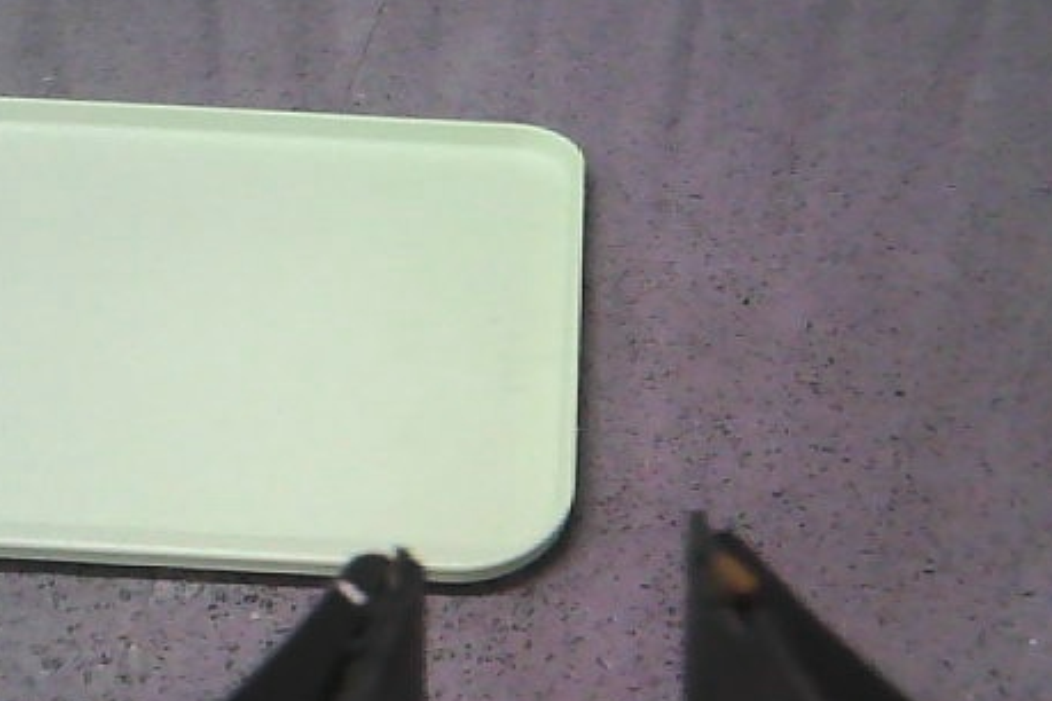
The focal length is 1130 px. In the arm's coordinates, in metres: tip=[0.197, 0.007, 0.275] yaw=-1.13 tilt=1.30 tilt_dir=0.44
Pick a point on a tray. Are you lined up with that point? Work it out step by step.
Tray: at (175, 335)
Spot straight below the gripper: below the image
Gap right in the image ≈ -0.134 m
Gap up in the image ≈ 0.255 m
Image right, in the arm's axes = (cos(yaw), sin(yaw)) = (cos(-1.13), sin(-1.13)) = (0.427, -0.904)
Image up, in the arm's axes = (-sin(yaw), cos(yaw)) = (0.904, 0.427)
Move = gap right · image right + gap up · image up = -0.134 · (0.427, -0.904) + 0.255 · (0.904, 0.427) = (0.173, 0.230) m
Target = tip + move = (0.197, 0.007) + (0.173, 0.230) = (0.370, 0.237) m
Distance to move = √(0.173² + 0.230²) = 0.288 m
Lined up (within 0.02 m)? 0.288 ≥ 0.02, so no
